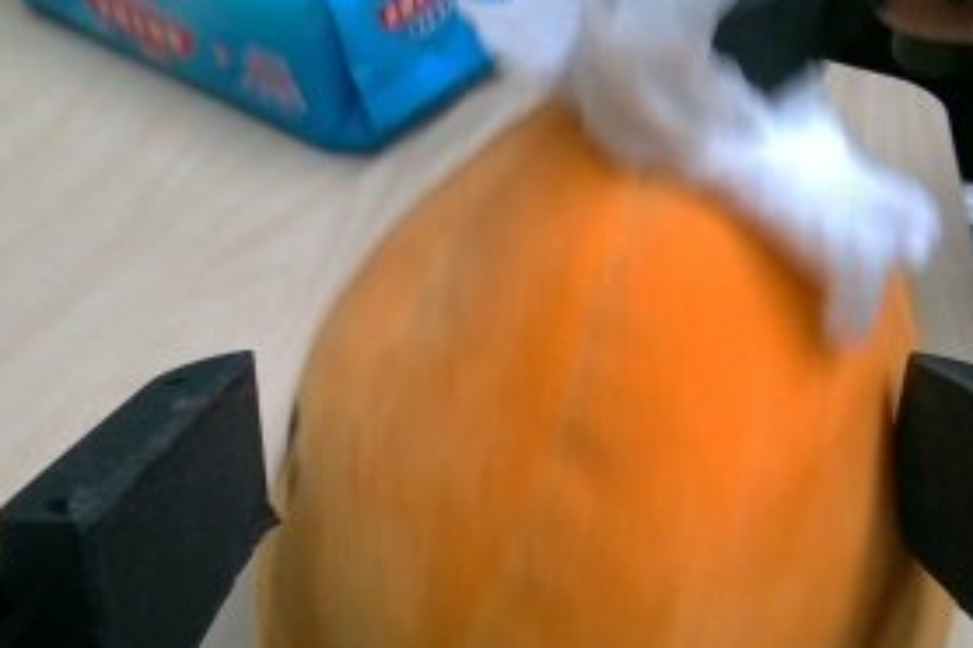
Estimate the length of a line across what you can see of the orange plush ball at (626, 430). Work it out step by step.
Real span ≈ 7.0 cm
Opposite edges: (299, 430), (887, 430)
Apparent span = 887 − 299 = 588 px
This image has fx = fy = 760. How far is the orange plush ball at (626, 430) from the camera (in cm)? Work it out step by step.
Depth = focal length × real span / apparent span = 760 × 7.0 / 588 = 9.0 cm
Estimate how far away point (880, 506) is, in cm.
8.7
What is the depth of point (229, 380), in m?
0.09
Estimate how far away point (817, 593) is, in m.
0.09
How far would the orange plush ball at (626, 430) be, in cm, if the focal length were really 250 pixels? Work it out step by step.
Depth = focal length × real span / apparent span = 250 × 7.0 / 588 = 3.0 cm
